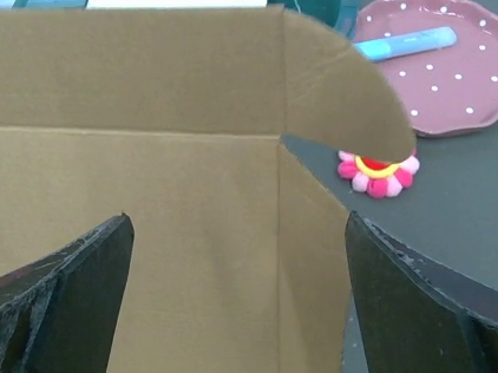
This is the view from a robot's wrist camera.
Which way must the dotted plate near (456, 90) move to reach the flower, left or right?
left
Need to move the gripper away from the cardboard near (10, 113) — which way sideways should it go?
right
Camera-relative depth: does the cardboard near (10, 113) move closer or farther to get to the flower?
farther
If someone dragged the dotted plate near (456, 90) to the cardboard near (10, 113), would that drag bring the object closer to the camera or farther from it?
closer
